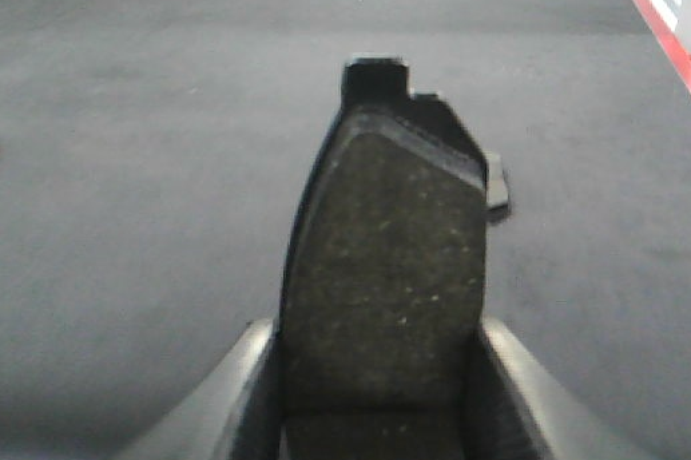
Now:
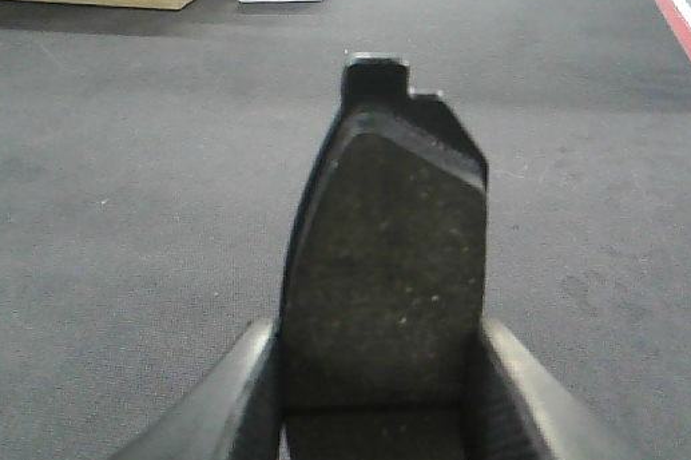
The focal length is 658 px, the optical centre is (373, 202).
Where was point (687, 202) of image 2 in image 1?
[618, 85]
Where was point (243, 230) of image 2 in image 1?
[297, 105]
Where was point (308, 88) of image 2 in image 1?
[332, 23]
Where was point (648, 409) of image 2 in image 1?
[578, 185]
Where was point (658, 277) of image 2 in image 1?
[592, 124]
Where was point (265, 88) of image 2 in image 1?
[298, 23]
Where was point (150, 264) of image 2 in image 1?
[234, 123]
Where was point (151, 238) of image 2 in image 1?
[232, 110]
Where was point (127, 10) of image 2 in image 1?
out of view
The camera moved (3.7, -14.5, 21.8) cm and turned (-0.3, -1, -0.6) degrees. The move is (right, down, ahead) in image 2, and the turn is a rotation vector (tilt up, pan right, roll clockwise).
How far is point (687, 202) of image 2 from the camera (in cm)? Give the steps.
Match in image 1: (618, 85)
Lens distortion: small
Without the rotation = (618, 85) rotated by (0.3, 1, 0.6) degrees = (633, 83)
Parallax in y = 83 - 202 = -119 px
Pixels from centre = 83 - 202 = -119 px
Depth = (focal length · move down - pixels from centre · move ahead) / parallax = (658 · (-14.5) - (-119) · 21.8) / (-119) = (-9541 - (-2594.2)) / (-119) = -6946.8 / (-119) = 58.4 cm
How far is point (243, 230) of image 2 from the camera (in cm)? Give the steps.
Match in image 1: (297, 105)
Lens distortion: small
Without the rotation = (297, 105) rotated by (0.3, 1, 0.6) degrees = (310, 101)
Parallax in y = 101 - 230 = -129 px
Pixels from centre = 101 - 202 = -101 px
Depth = (focal length · move down - pixels from centre · move ahead) / parallax = (658 · (-14.5) - (-101) · 21.8) / (-129) = (-9541 - (-2201.8)) / (-129) = -7339.2 / (-129) = 56.9 cm
